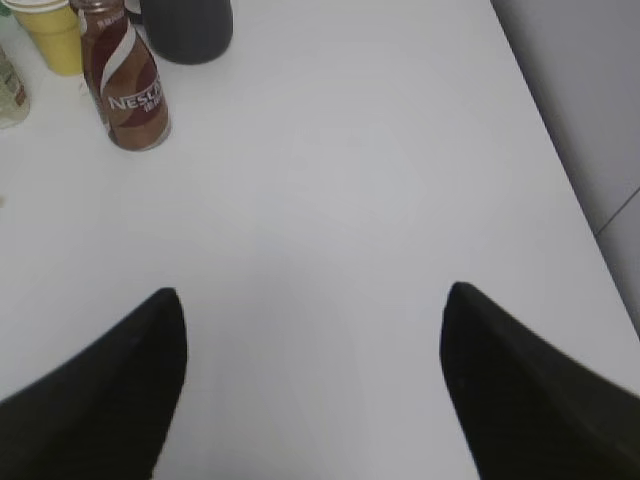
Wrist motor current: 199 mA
In terms of distance to the camera, which is greater: the surface at (567, 204) or the surface at (261, 382)? Return JSON. Answer: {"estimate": "surface at (567, 204)"}
From this vantage point, how far off is the surface at (117, 31)? Use millimetres. Return JSON. Answer: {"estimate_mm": 361}
What's the distance to the spot at (126, 88) from the camera position? Use millimetres. Return JSON. Answer: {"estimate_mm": 389}
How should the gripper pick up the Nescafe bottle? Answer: Grip it gently around the middle and keep it upright.
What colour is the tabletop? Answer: White
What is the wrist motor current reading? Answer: 199 mA
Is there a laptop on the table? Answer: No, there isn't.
How far away from the viewer does the surface at (585, 320) sit? Use millimetres. Return JSON. Answer: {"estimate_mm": 373}
